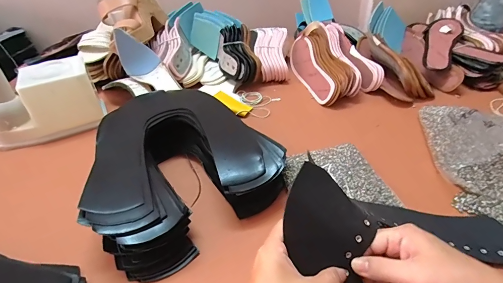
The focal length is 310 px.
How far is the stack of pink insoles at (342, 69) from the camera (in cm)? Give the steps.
Opposite edges: (308, 24), (375, 90)
True span ~ 20.5 cm
Apparent span = sqrt((375 - 308)**2 + (90 - 24)**2) = 94 px
Distance from the camera = focal length * true span / apparent span = 310 * 20.5 / 94 = 67.6 cm
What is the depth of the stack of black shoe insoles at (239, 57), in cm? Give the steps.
Opposite edges: (242, 24), (242, 83)
True span ~ 13.5 cm
Apparent span = 83 - 24 = 59 px
Distance from the camera = focal length * true span / apparent span = 310 * 13.5 / 59 = 70.9 cm
